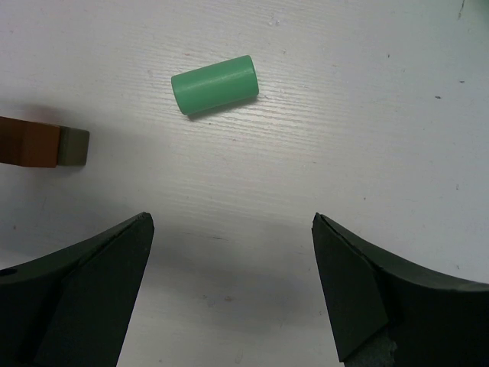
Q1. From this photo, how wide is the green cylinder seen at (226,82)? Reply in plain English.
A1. 0.028 metres, roughly.

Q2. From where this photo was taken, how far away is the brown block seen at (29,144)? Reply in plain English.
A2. It's 0.194 metres away.

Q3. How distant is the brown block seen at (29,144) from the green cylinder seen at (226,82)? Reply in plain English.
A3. They're about 0.138 metres apart.

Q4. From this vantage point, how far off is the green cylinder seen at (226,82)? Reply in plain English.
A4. Close to 0.211 metres.

